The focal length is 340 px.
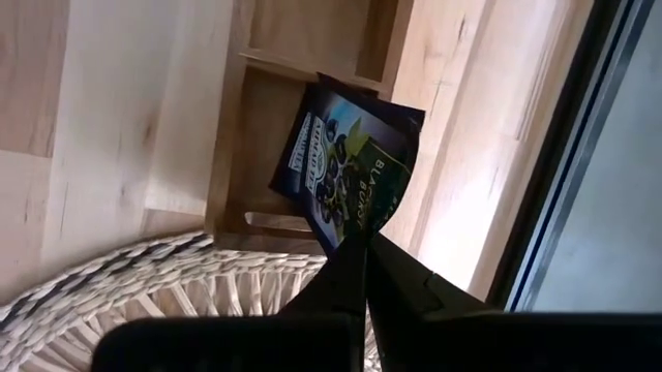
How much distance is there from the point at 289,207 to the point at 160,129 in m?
0.081

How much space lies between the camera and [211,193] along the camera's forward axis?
5.94 inches

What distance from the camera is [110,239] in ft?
0.605

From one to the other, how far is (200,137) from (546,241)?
0.272 metres

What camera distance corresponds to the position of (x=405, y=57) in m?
0.215

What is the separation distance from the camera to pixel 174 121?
7.11 inches

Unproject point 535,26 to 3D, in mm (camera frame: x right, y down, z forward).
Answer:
(144, -116, 241)

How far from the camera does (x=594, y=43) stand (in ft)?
0.827

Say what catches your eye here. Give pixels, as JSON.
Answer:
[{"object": "dark navy sachet", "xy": [347, 164]}]

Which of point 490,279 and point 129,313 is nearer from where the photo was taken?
point 129,313

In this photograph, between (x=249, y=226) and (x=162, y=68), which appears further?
(x=162, y=68)

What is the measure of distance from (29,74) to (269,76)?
11.1 cm

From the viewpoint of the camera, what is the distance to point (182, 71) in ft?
0.577

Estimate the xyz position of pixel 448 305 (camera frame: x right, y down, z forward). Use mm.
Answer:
(20, 22, 60)

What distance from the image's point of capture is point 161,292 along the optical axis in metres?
0.196

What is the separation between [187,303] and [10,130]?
0.412 feet

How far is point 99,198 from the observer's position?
178 millimetres

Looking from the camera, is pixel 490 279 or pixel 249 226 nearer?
pixel 249 226
